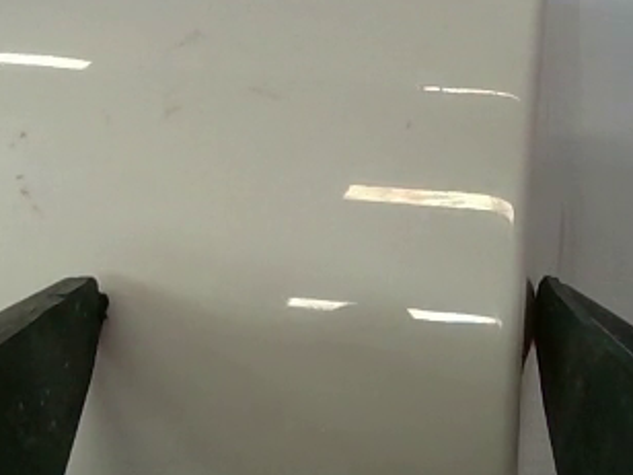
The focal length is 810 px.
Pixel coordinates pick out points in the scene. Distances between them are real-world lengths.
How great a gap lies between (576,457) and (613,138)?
29.4 cm

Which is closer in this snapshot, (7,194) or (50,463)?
(50,463)

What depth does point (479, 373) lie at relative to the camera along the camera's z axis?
13.3 centimetres

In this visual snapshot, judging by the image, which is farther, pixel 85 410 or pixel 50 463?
pixel 85 410

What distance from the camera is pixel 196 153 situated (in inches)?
5.73

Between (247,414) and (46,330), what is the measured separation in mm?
38

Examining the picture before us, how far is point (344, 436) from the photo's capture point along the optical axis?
0.140m

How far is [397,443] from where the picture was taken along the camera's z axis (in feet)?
0.455

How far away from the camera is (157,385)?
0.480 ft

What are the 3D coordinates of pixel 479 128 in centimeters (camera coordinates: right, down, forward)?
(2.8, -1.8, 13.5)

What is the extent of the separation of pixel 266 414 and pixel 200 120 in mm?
54

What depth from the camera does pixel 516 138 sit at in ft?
0.439

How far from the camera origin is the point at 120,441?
0.152m

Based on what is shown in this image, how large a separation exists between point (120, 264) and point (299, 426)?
0.140 ft

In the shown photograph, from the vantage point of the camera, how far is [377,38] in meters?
0.145

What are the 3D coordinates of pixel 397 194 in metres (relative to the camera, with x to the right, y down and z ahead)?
(0.014, -0.007, 0.135)

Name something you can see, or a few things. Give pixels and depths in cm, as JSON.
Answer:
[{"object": "case", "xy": [188, 120], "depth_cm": 14.8}]
